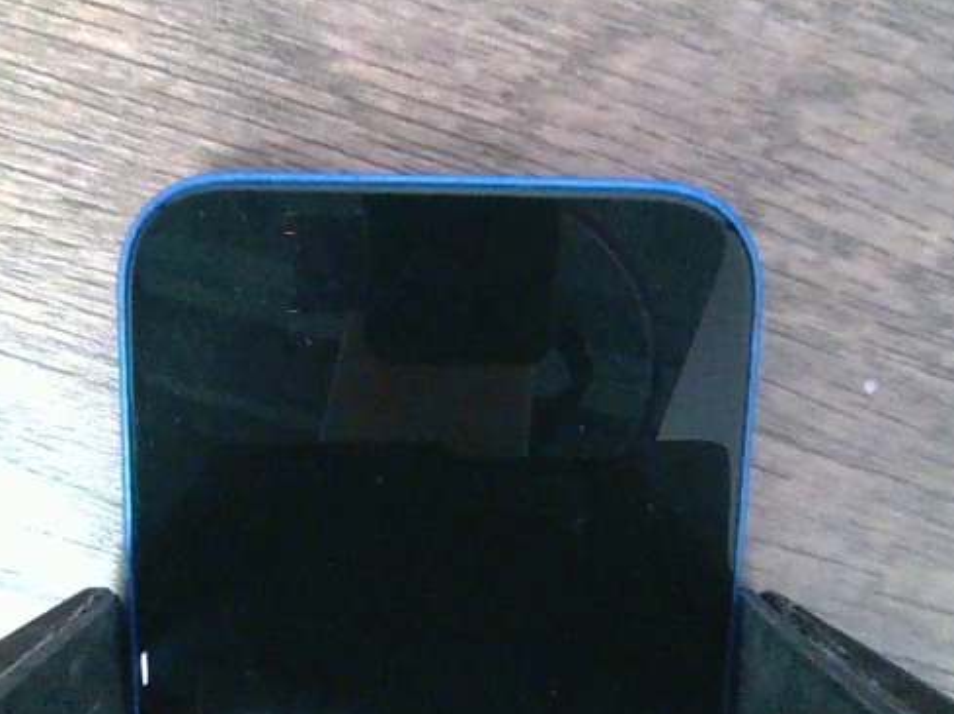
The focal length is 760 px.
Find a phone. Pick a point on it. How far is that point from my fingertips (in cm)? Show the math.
Where the fingertips would meet: at (430, 637), depth ≈ 9.5 cm
Phone: at (436, 412), depth ≈ 8.5 cm
Forward = object depth - fingertip depth = 8.5 - 9.5 = -1.0 cm
Right of the fingertips ≈ 0.0 cm
Down from the fingertips ≈ -2.9 cm
Total distance = sqrt(forward^2 + right^2 + down^2) = sqrt((-1.0)^2 + 0.0^2 + (-2.9)^2) = 3.1 cm
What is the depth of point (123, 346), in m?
0.09
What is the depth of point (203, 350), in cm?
8.4
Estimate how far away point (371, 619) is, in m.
0.09
